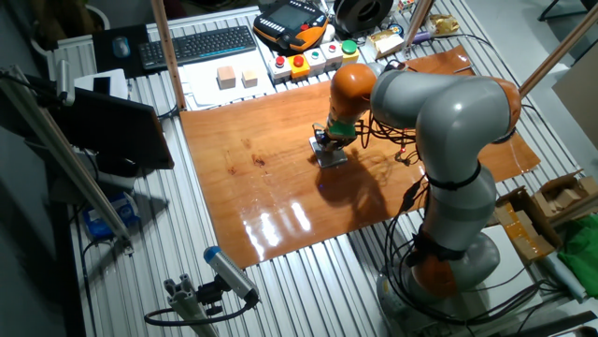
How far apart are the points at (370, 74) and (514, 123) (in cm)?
41.0
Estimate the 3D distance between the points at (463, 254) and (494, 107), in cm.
33.3
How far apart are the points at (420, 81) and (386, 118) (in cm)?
11.0
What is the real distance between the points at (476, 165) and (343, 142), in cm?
66.5
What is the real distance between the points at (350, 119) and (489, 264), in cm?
52.0
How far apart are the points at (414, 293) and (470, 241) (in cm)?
19.4
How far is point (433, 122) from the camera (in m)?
0.777
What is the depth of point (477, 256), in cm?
97.5
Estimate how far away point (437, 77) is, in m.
0.914
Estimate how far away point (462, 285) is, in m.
0.951
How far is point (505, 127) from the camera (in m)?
0.798
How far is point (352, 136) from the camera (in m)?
1.413
